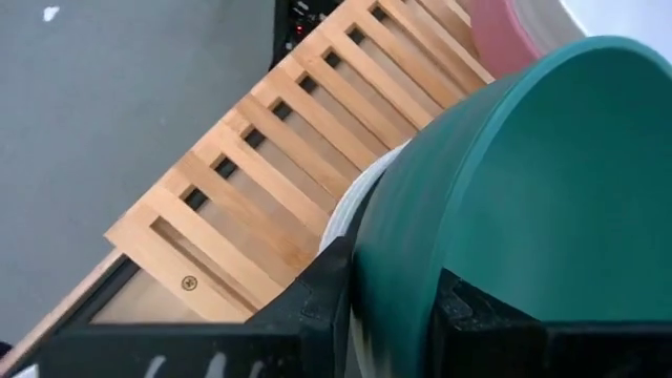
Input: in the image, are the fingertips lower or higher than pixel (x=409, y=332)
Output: higher
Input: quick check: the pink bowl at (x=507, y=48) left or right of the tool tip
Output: right
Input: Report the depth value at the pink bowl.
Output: 8.1 in
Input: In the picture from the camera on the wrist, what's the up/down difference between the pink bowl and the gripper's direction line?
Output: 2.7 in up
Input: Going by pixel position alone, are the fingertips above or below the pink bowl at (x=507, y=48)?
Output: below
